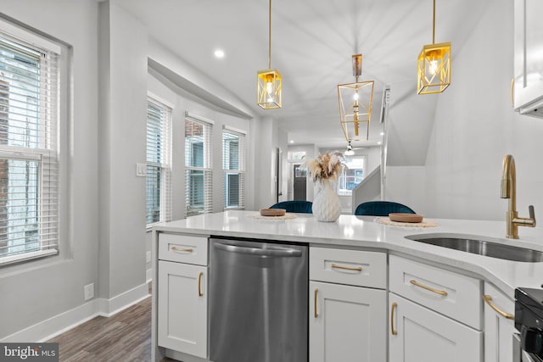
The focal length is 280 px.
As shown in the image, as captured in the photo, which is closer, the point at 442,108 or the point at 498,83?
the point at 498,83

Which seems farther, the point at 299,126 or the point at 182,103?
the point at 299,126

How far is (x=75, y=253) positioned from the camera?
7.41 feet

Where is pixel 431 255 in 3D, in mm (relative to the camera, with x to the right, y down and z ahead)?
(619, 289, 1081)

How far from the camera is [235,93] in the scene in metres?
4.86

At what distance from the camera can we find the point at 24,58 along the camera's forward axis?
6.52 feet

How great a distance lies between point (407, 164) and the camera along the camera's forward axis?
212 inches

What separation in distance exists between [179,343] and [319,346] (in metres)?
0.87

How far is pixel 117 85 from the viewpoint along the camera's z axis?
2.47 metres

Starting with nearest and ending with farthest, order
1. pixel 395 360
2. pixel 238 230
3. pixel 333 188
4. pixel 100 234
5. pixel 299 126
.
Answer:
pixel 395 360
pixel 238 230
pixel 333 188
pixel 100 234
pixel 299 126

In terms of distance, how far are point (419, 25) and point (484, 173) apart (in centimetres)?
156

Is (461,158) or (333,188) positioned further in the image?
(461,158)

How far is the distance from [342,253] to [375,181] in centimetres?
611

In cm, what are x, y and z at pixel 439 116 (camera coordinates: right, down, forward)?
(248, -96, 414)

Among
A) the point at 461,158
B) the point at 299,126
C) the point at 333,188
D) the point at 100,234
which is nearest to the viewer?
the point at 333,188

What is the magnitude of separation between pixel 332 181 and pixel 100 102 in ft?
6.87

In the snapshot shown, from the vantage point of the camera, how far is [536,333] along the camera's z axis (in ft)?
1.86

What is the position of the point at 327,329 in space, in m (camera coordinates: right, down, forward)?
(0.28, 0.74, 1.39)

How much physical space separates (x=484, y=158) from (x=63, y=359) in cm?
362

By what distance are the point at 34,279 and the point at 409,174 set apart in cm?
559

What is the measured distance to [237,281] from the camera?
1.57 metres

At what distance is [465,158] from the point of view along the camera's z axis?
9.77 feet

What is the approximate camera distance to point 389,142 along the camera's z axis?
5.20 meters
